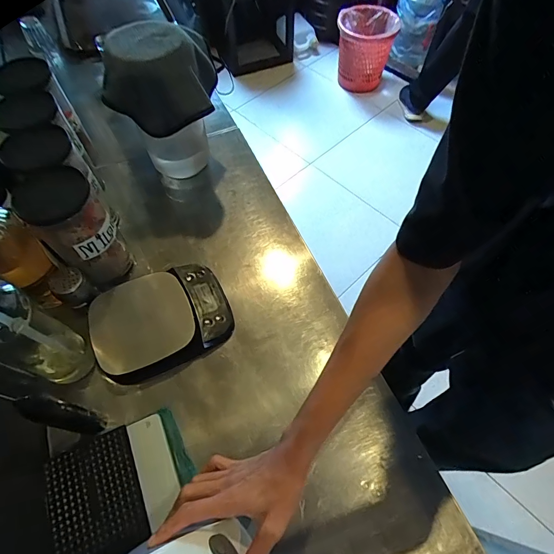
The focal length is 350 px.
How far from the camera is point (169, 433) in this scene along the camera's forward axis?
1.522ft

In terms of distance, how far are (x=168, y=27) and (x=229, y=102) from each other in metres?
1.700

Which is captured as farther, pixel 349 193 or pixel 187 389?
pixel 349 193

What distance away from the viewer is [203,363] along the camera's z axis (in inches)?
20.75

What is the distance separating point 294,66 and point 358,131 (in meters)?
0.670

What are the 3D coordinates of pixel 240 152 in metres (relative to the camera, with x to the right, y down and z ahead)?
(-0.078, -0.268, 0.746)

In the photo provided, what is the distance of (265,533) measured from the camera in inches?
13.65

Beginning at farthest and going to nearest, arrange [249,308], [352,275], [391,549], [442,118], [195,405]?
[442,118]
[352,275]
[249,308]
[195,405]
[391,549]

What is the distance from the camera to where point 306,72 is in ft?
7.162

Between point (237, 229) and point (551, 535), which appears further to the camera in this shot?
point (551, 535)

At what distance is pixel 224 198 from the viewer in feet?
2.230

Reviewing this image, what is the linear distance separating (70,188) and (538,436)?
28.44 inches

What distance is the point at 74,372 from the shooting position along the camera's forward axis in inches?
19.69

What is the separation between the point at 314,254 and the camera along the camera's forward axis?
4.997 feet

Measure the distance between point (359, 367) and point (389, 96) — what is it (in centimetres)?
215.3

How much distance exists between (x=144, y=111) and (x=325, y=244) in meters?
1.113

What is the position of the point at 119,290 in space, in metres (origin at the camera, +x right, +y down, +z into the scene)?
(-0.248, 0.022, 0.545)

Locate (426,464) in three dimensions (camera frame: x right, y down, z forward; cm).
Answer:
(19.6, 24.4, 45.4)

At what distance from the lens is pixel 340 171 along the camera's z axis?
1.838 m

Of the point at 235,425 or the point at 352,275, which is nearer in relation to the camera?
the point at 235,425

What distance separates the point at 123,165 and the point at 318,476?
0.673 meters

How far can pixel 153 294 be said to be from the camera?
0.554 meters

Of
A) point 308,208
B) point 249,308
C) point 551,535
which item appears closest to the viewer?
point 249,308
